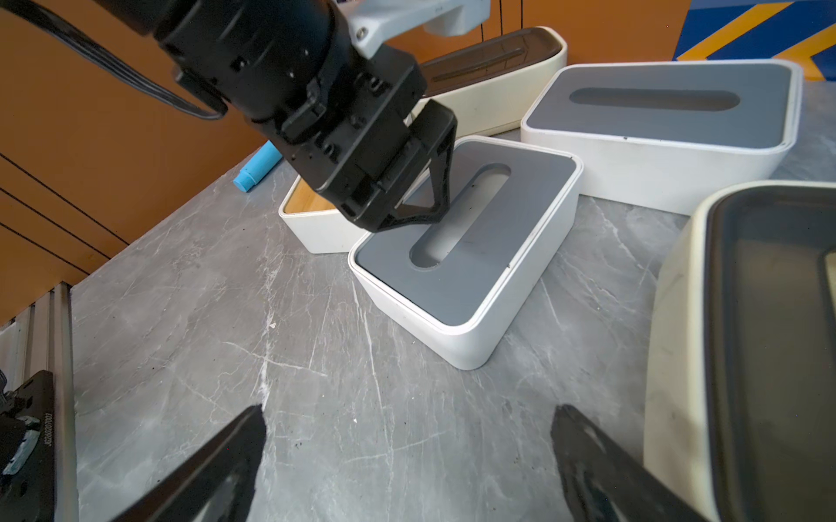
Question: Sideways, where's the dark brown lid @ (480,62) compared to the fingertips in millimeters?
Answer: right by 89 millimeters

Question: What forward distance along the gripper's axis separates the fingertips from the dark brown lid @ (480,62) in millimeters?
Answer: 382 millimeters

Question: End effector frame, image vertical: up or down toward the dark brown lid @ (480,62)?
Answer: up

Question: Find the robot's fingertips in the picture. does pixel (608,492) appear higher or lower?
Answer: lower

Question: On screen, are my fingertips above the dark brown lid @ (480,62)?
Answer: no

